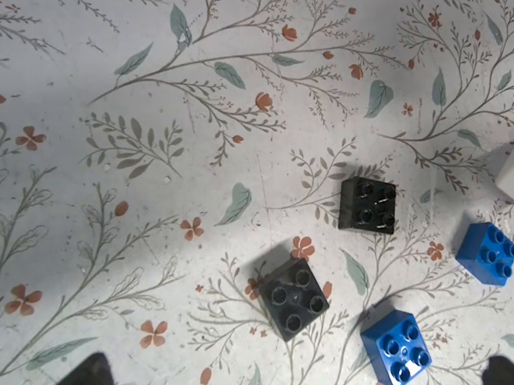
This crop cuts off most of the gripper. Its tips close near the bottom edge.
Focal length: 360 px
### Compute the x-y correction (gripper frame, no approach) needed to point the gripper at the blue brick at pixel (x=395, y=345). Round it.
Right by 5 cm and down by 10 cm.

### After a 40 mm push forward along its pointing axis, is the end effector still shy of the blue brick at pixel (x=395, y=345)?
Yes.

